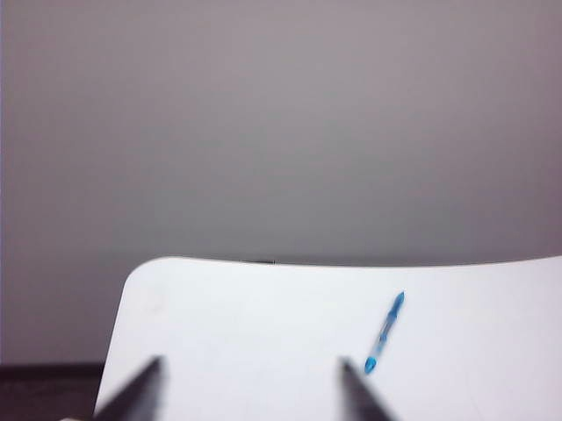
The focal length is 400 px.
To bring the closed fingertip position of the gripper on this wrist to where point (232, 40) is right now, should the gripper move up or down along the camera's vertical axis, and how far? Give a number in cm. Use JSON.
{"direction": "up", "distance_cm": 33.5}

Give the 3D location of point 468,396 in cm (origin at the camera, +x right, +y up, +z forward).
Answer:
(17.3, -17.8, 38.5)

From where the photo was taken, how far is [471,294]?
0.52 meters

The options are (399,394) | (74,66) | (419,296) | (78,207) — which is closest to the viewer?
(399,394)

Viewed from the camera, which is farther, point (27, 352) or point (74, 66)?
point (27, 352)

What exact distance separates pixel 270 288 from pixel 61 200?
57.0cm

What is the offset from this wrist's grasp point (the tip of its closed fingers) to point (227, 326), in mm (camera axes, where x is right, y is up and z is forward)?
(-55, -84, 325)

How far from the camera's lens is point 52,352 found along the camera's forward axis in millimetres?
1034

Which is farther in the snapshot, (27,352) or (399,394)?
(27,352)

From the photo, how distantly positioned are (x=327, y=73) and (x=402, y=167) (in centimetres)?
26.9

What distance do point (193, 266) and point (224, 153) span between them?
35.9 centimetres

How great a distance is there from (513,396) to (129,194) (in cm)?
73.6

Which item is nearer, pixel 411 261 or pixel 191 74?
pixel 191 74

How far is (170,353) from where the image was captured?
0.38 metres

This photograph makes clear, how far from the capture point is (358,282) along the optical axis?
0.51 m

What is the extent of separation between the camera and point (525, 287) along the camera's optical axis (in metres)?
0.54

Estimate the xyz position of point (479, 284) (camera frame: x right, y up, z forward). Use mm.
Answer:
(255, -97, 533)

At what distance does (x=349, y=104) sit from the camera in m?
0.78

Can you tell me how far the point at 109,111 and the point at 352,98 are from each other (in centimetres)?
45.7

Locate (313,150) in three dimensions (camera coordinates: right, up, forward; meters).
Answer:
(0.053, 0.126, 0.821)

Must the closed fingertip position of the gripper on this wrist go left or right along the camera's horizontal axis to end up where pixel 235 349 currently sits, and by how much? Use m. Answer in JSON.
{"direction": "left", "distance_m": 0.043}

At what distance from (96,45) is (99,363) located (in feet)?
2.67

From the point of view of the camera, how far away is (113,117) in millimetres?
745

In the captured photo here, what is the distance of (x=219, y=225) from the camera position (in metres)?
0.89

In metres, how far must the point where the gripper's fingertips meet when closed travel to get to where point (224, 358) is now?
0.32

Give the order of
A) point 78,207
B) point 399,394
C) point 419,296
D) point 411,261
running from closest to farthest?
1. point 399,394
2. point 419,296
3. point 78,207
4. point 411,261

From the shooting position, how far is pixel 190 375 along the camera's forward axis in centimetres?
36.6
